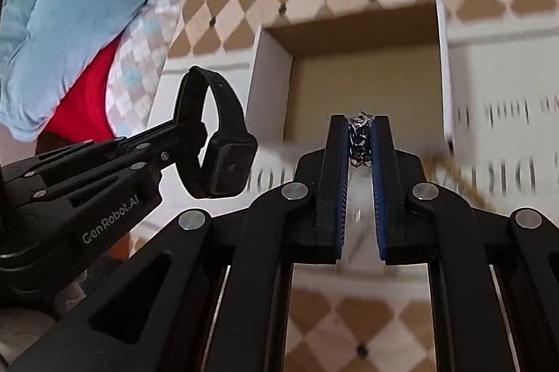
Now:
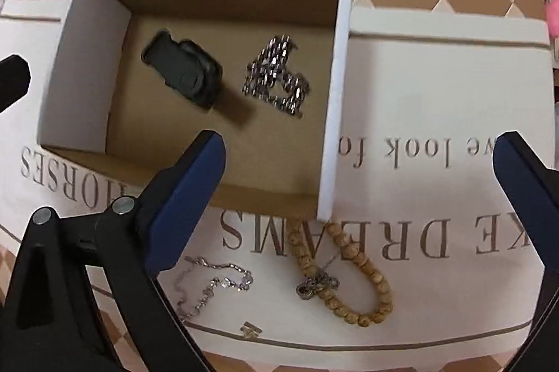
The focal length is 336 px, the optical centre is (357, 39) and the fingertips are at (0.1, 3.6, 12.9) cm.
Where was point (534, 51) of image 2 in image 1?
out of view
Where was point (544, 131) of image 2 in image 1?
out of view
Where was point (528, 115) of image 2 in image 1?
out of view
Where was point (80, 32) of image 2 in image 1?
[265, 72]
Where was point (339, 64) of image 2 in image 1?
[445, 62]
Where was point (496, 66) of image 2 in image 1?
[554, 47]
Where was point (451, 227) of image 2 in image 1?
[537, 165]
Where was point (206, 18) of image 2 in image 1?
[345, 51]
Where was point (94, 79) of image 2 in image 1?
[274, 101]
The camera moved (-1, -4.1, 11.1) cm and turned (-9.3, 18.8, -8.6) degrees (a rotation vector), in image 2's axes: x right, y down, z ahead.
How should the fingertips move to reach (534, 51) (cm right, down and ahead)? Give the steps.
In image 1: out of view, so can't triangulate
Depth ≈ 23.5 cm
Right of the camera ≈ 13.8 cm
Down from the camera ≈ 0.9 cm
From the fingertips = (right, down, depth) − fingertips = (13.8, 0.9, 23.5) − (0.1, 3.6, 12.9) = (13.7, -2.7, 10.6) cm
If I closed now, would that point be between the fingertips? no
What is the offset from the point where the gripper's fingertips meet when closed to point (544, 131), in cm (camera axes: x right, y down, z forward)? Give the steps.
In image 1: out of view, so can't triangulate
Depth ≈ 21.4 cm
Right of the camera ≈ 13.8 cm
Down from the camera ≈ 6.8 cm
From the fingertips = (right, down, depth) − fingertips = (13.8, 6.8, 21.4) − (0.1, 3.6, 12.9) = (13.7, 3.2, 8.5) cm
If I closed now, would that point be between the fingertips? no
